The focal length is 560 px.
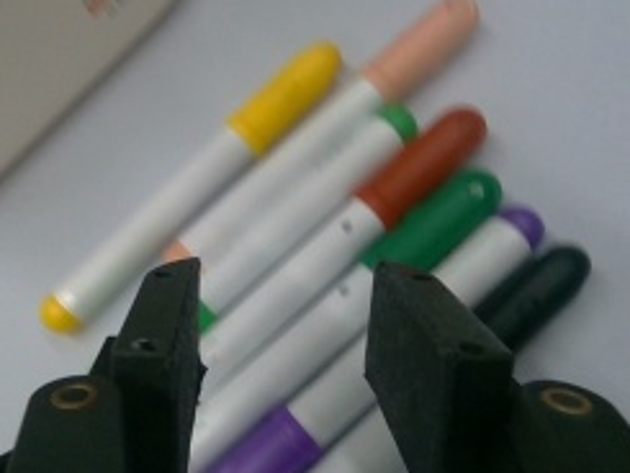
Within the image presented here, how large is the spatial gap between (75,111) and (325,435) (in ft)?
0.521

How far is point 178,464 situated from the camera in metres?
0.072

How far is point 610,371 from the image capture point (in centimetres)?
16.4

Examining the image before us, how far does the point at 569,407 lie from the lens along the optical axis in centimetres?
7.2

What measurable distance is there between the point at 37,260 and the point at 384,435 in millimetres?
136

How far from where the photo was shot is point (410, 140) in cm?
18.7

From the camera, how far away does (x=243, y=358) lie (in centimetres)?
16.3

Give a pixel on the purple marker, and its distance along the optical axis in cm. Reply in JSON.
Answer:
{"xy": [356, 404], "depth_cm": 15.6}

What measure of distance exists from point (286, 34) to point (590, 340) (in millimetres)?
148

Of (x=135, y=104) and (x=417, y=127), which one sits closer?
(x=417, y=127)

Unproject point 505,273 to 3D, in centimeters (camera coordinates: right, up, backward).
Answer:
(5.3, -1.1, -16.7)

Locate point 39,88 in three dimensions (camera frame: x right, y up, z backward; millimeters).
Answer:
(-99, 54, -192)

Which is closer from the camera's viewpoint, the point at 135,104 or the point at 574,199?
the point at 574,199

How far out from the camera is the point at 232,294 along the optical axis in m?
0.171

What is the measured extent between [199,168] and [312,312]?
63 millimetres

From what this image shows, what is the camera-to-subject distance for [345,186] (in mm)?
180

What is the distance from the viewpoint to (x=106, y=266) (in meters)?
0.177

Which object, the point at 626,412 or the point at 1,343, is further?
the point at 1,343
